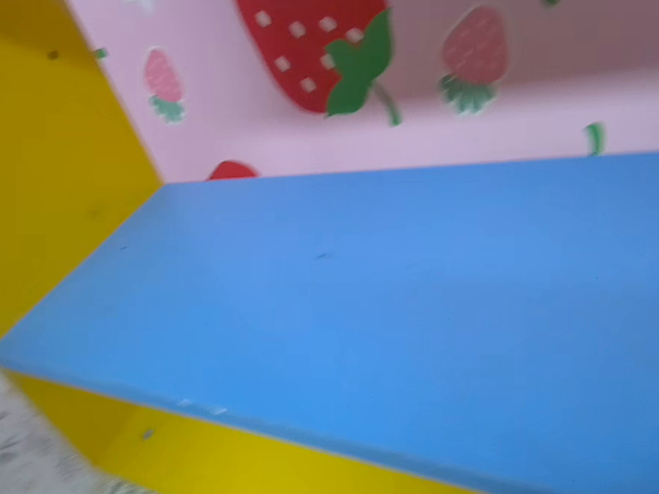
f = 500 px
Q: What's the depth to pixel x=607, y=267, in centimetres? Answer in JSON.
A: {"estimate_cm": 22.4}
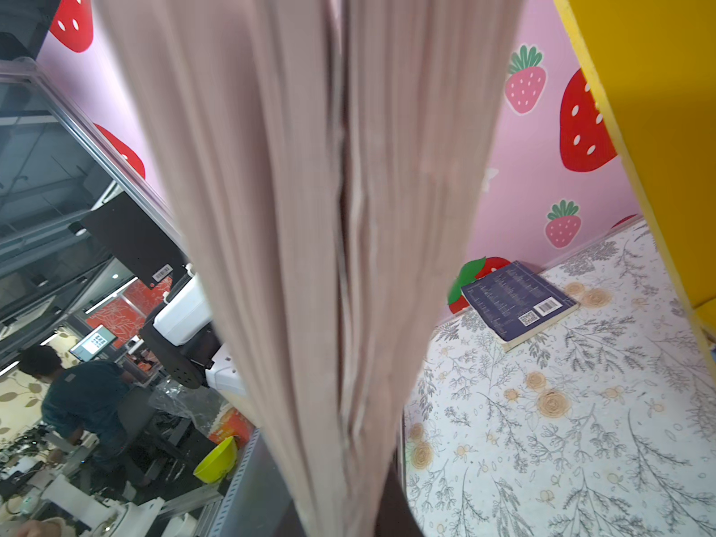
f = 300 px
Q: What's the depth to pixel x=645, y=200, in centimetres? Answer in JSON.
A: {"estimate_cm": 19.0}
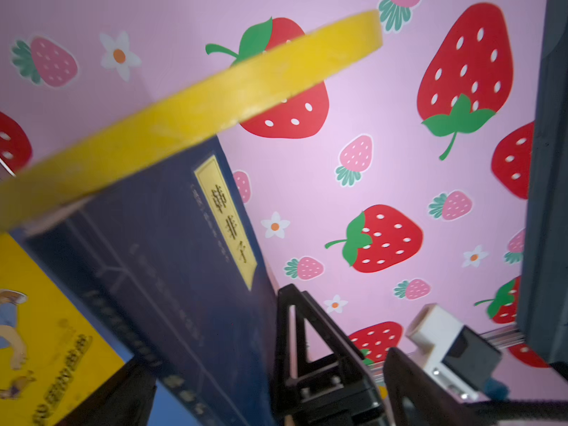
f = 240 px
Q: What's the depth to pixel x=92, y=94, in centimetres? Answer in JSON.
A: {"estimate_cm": 39.7}
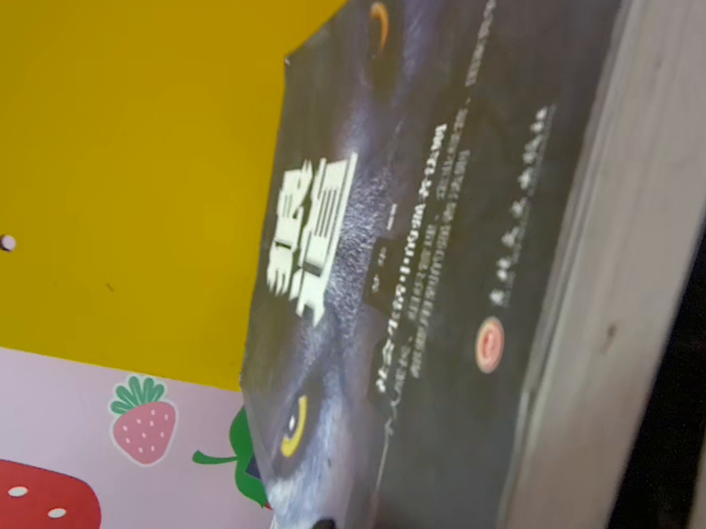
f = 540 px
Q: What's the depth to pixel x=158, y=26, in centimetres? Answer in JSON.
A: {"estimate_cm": 23.5}
